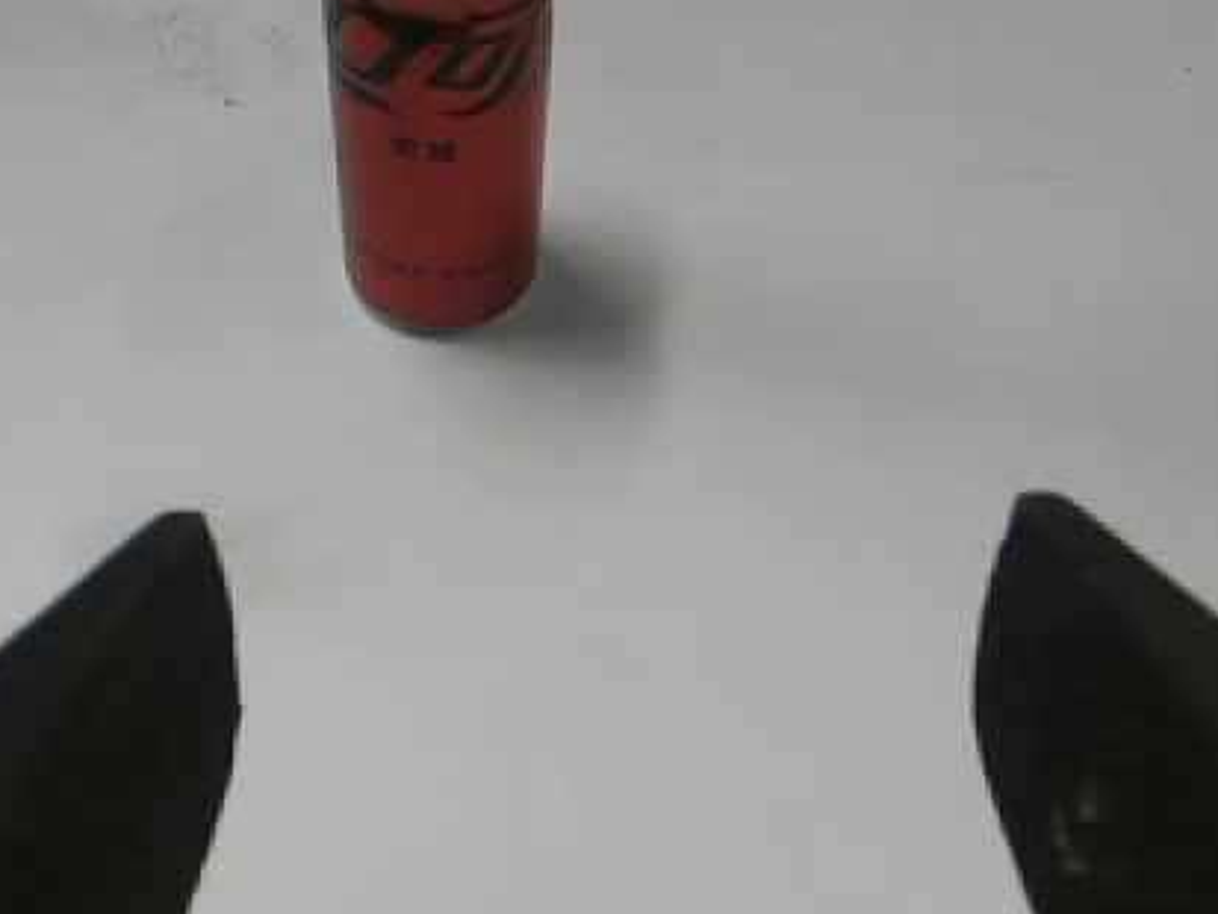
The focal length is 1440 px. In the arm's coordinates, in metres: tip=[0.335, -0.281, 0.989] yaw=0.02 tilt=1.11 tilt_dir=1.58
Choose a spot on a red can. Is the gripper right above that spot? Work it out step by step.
Red can: at (437, 48)
Where the gripper would land: below the image
Gap right in the image ~ -0.033 m
Gap up in the image ~ 0.189 m
Image right, in the arm's axes = (cos(yaw), sin(yaw)) = (cos(0.02), sin(0.02)) = (1.000, 0.020)
Image up, in the arm's axes = (-sin(yaw), cos(yaw)) = (-0.020, 1.000)
Move = gap right * image right + gap up * image up = -0.033 * (1.000, 0.020) + 0.189 * (-0.020, 1.000) = (-0.037, 0.188) m
Goal = tip + move = (0.335, -0.281) + (-0.037, 0.188) = (0.298, -0.093) m
Distance to move = sqrt((-0.037)**2 + 0.188**2) = 0.192 m
Lined up (within 0.02 m)? 0.192 >= 0.02, so no
